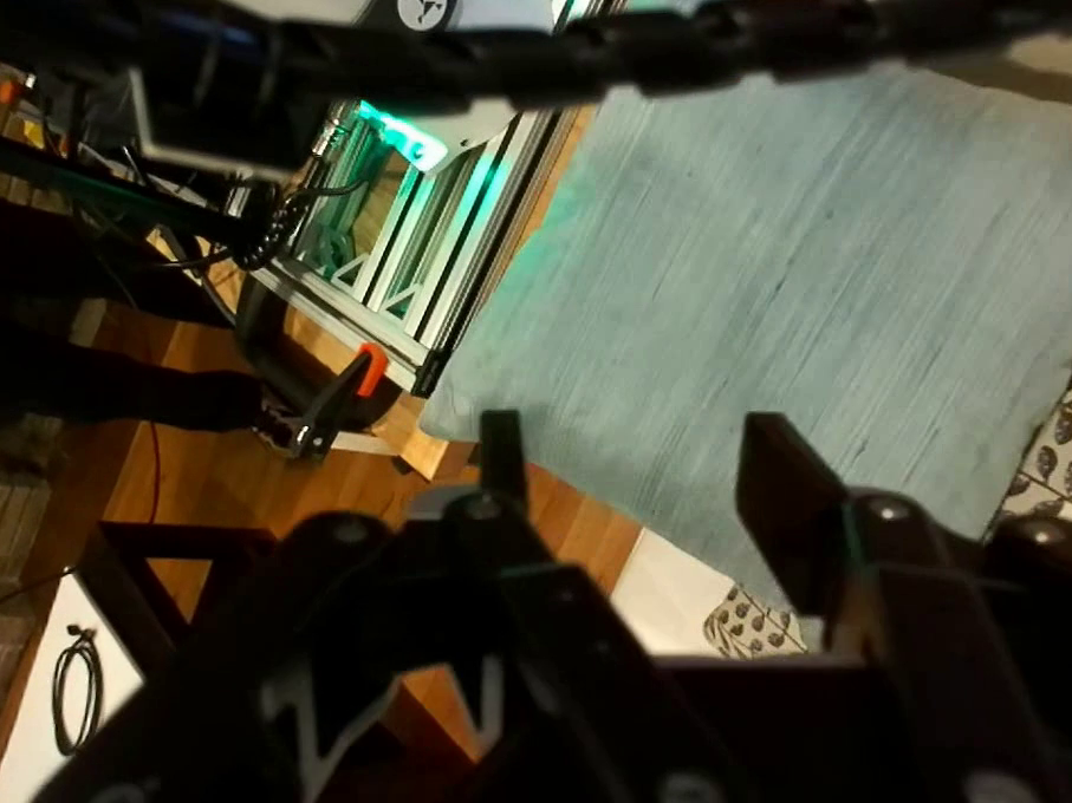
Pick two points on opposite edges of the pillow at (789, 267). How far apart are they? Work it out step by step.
Physical size ≈ 30.2 cm
Edges: (580, 144), (1042, 417)
Size in pixels = √((1042 - 580)² + (417 - 144)²) = 537 px
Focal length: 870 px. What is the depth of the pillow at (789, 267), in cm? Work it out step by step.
Distance = focal length · physical size / size in pixels = 870 · 30.2 / 537 = 48.9 cm
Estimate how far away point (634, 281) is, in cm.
52.3
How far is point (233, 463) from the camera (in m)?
2.146
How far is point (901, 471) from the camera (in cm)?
46.1
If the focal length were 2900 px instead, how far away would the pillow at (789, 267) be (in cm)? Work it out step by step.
Distance = focal length · physical size / size in pixels = 2900 · 30.2 / 537 = 163.1 cm
